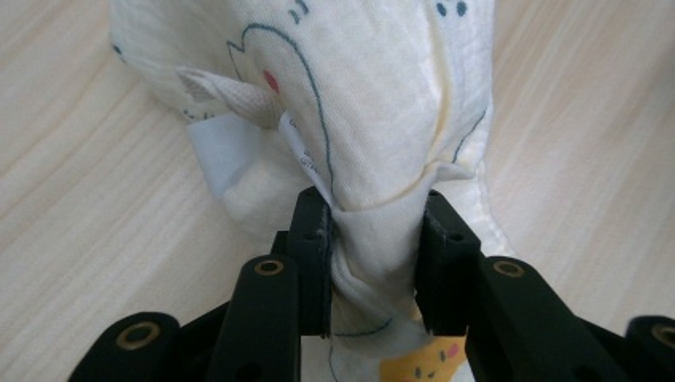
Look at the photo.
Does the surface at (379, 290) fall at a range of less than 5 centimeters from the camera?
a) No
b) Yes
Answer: a)
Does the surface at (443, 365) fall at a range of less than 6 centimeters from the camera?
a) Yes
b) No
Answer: b)
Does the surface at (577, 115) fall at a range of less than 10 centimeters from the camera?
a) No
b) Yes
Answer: a)
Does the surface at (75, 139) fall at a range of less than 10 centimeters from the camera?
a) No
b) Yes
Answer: a)
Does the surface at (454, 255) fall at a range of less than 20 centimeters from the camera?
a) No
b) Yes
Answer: b)
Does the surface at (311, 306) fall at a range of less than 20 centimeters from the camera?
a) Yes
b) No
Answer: a)
